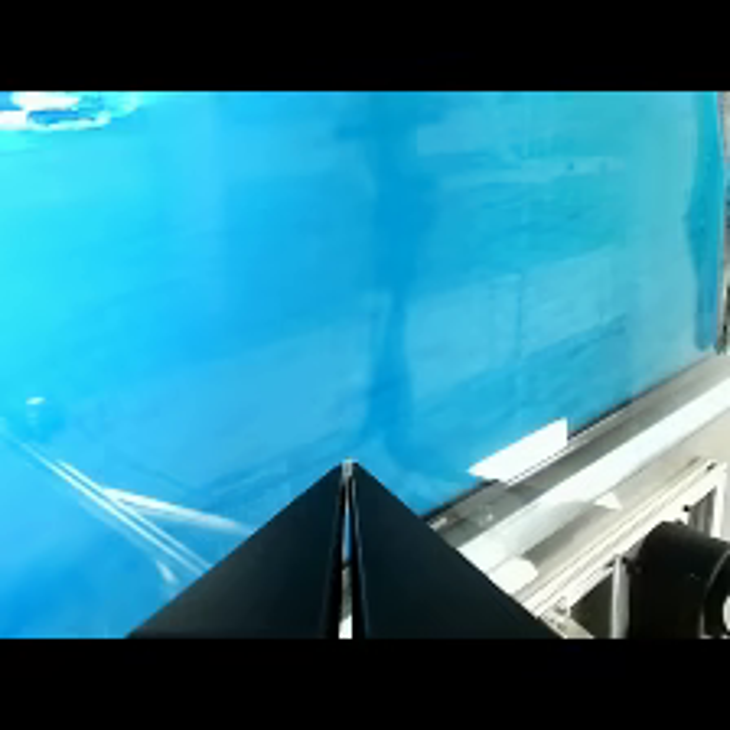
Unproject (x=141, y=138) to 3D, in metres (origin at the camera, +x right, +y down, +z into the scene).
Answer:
(-0.087, -0.106, 0.345)

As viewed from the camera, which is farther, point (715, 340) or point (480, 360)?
point (715, 340)

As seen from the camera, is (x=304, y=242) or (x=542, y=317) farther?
(x=542, y=317)

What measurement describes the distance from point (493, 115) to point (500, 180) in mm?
42

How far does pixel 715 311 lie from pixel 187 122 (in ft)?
2.06

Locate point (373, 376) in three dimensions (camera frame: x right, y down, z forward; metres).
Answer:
(0.020, -0.001, 0.479)

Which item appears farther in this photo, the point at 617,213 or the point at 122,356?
the point at 617,213

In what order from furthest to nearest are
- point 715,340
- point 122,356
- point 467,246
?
point 715,340, point 467,246, point 122,356

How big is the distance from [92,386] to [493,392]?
30.9cm

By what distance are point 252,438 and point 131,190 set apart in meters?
0.15

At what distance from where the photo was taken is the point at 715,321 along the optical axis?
0.80 metres

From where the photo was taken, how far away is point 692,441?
32.59 inches

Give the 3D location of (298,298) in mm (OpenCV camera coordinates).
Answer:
(-23, -43, 425)

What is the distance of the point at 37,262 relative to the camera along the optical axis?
32.7 centimetres

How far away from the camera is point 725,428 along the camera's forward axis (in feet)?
2.88

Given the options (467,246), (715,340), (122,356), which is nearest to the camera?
(122,356)

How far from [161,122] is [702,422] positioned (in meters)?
0.69

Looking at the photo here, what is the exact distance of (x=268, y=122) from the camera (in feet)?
1.27

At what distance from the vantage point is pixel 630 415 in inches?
28.93

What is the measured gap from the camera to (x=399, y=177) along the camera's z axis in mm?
455

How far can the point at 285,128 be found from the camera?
1.293ft

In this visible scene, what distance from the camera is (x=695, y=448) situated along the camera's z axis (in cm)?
83.6

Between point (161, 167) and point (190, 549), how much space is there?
0.20m
